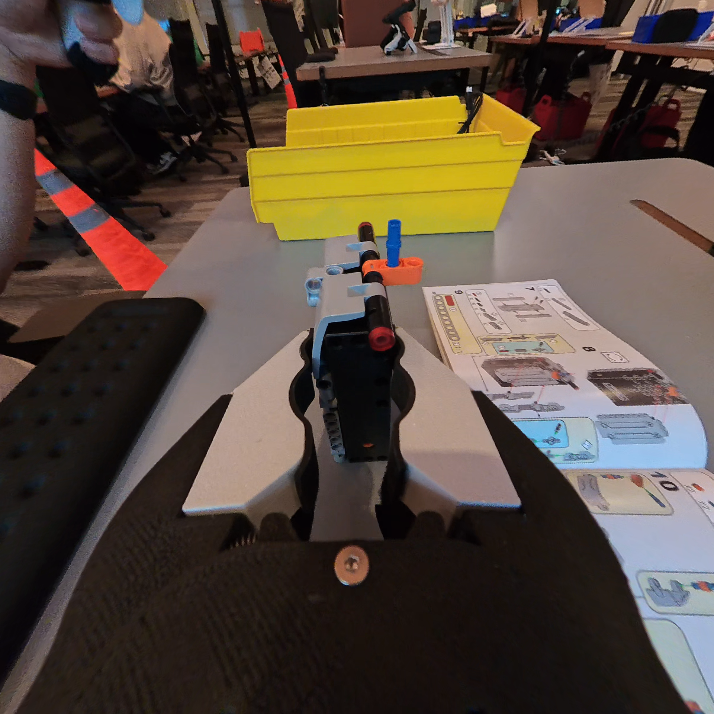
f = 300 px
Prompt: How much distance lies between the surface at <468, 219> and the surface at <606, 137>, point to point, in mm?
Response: 3141 millimeters

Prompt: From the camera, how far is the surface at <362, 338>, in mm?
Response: 105 millimeters

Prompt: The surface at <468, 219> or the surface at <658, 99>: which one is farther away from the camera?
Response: the surface at <658, 99>

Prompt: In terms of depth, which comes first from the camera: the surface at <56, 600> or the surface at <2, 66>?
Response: the surface at <56, 600>

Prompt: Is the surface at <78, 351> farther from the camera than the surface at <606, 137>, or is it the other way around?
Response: the surface at <606, 137>

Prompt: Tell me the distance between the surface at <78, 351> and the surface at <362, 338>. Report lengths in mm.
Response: 251 millimeters

